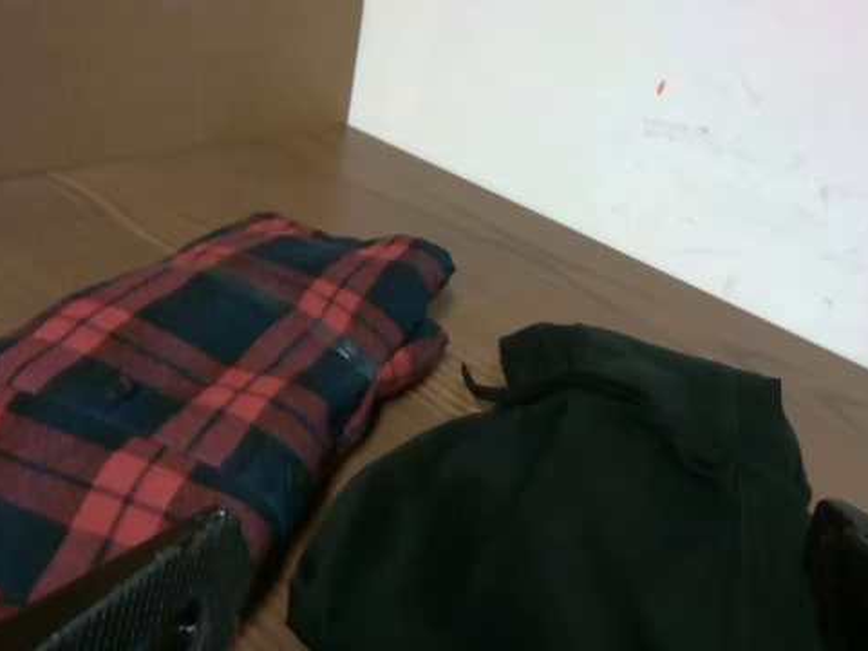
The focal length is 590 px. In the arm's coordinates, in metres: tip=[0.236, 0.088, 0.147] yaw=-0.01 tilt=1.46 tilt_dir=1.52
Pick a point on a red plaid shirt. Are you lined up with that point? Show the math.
Red plaid shirt: pixel (174, 398)
Going straight down, the gripper lands: below the image
Gap right in the image ≈ -0.109 m
Gap up in the image ≈ 0.123 m
Image right, in the arm's axes = (cos(yaw), sin(yaw)) = (cos(-0.01), sin(-0.01)) = (1.000, -0.010)
Image up, in the arm's axes = (-sin(yaw), cos(yaw)) = (0.010, 1.000)
Move = gap right × image right + gap up × image up = -0.109 × (1.000, -0.010) + 0.123 × (0.010, 1.000) = (-0.108, 0.124) m
Goal = tip + move = (0.236, 0.088) + (-0.108, 0.124) = (0.128, 0.212) m
Length of the move = √((-0.108)² + 0.124²) = 0.164 m
Lined up (within 0.02 m)? 0.164 ≥ 0.02, so no
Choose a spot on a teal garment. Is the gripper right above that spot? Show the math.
Teal garment: pixel (584, 521)
Going straight down, the gripper lands: below the image
Gap right in the image ≈ 0.067 m
Gap up in the image ≈ 0.104 m
Image right, in the arm's axes = (cos(yaw), sin(yaw)) = (cos(-0.01), sin(-0.01)) = (1.000, -0.010)
Image up, in the arm's axes = (-sin(yaw), cos(yaw)) = (0.010, 1.000)
Move = gap right × image right + gap up × image up = 0.067 × (1.000, -0.010) + 0.104 × (0.010, 1.000) = (0.068, 0.103) m
Goal = tip + move = (0.236, 0.088) + (0.068, 0.103) = (0.304, 0.191) m
Length of the move = √(0.068² + 0.103²) = 0.123 m
Lined up (within 0.02 m)? 0.123 ≥ 0.02, so no
